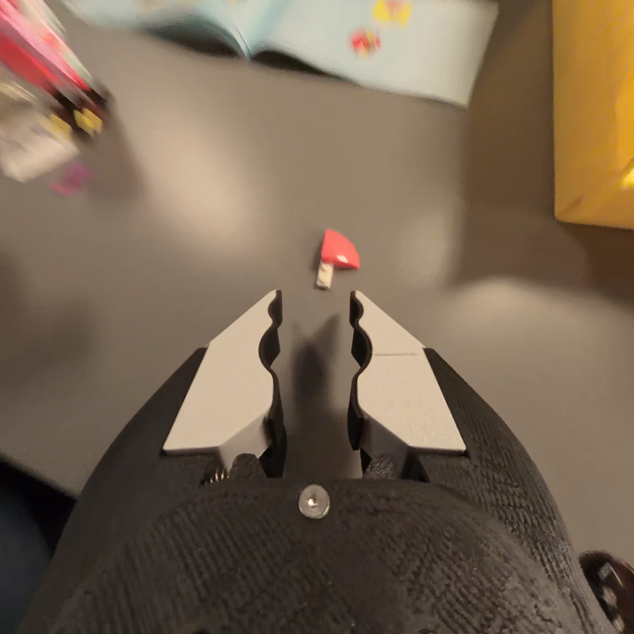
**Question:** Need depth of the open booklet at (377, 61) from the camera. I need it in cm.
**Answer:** 22.4

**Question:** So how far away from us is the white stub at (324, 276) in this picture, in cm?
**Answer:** 16.9

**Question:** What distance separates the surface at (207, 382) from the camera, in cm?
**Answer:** 8.1

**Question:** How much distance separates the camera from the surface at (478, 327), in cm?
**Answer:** 16.0

